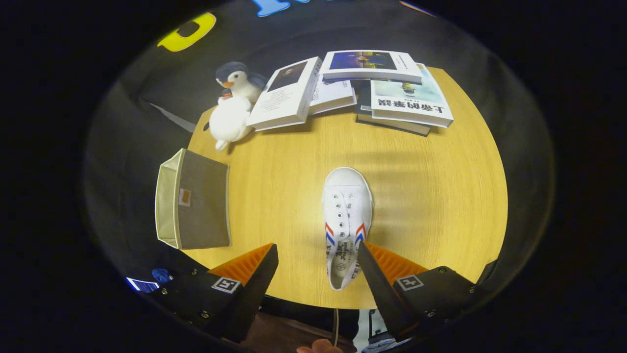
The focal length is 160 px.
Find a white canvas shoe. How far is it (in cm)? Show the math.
Location: (348, 217)
Opposite edges: (325, 229), (370, 227)
Apparent span = sqrt((370 - 325)**2 + (229 - 227)**2) = 45 px
Actual span ~ 7.6 cm
Distance = focal length * actual span / apparent span = 160 * 7.6 / 45 = 27.0 cm
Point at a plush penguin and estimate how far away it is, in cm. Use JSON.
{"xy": [234, 100], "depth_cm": 36.0}
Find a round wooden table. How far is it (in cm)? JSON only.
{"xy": [431, 196], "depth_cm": 26.8}
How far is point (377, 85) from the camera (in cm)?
26.8
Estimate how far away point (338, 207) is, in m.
0.27
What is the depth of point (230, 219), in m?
0.40
